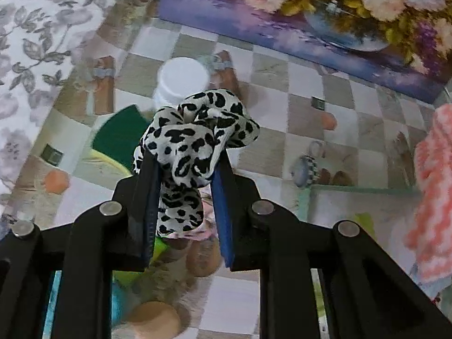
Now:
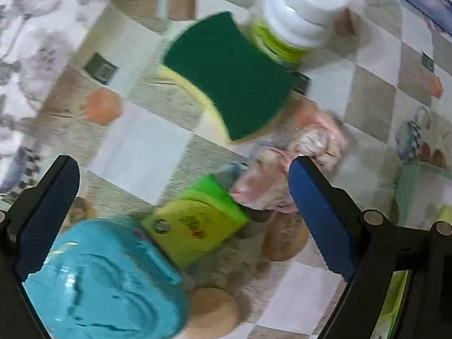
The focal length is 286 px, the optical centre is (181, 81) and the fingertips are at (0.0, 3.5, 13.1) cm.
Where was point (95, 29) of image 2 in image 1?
[45, 127]
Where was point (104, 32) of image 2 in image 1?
[51, 129]
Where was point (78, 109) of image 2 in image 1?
[40, 185]
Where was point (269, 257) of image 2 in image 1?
[194, 274]
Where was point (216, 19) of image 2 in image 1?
[126, 111]
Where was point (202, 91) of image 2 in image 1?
[122, 164]
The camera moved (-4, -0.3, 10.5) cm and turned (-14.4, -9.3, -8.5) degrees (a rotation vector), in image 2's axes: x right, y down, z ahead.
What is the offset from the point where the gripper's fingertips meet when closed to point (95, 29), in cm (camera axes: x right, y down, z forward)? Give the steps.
Same point in image 1: (45, 127)
Lens distortion: too large to triangulate
Estimated depth ~ 23.9 cm
Right of the camera ~ -7.5 cm
Down from the camera ~ -4.5 cm
Offset = (right, down, depth) - fingertips = (-7.5, -4.5, 23.9) - (0.0, 3.5, 13.1) = (-7.5, -8.0, 10.8) cm
Between the fingers? no
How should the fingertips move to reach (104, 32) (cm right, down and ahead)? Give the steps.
Same point in image 1: (51, 129)
Lens distortion: too large to triangulate
Estimated depth ~ 24.4 cm
Right of the camera ~ -6.9 cm
Down from the camera ~ -4.3 cm
Offset = (right, down, depth) - fingertips = (-6.9, -4.3, 24.4) - (0.0, 3.5, 13.1) = (-6.9, -7.8, 11.3) cm
Between the fingers? no
